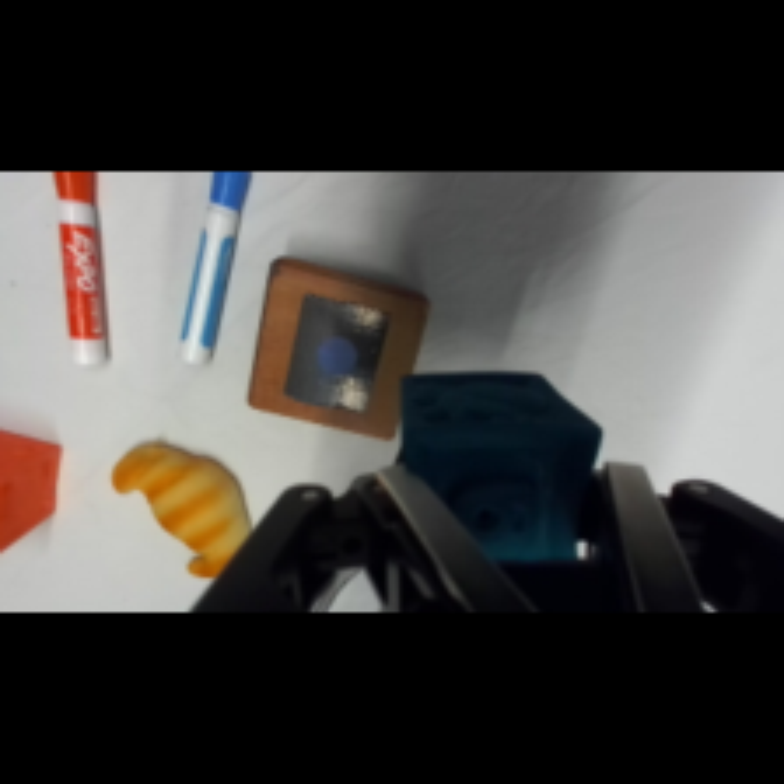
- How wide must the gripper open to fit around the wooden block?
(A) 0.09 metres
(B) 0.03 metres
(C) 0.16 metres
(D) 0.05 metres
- A
